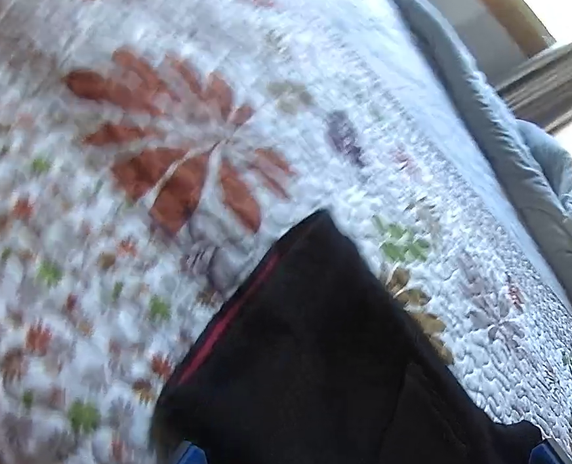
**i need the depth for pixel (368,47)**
86.5 centimeters

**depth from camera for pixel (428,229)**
45.7 centimeters

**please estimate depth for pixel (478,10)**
168.8 centimeters

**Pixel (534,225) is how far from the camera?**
94.7 centimeters

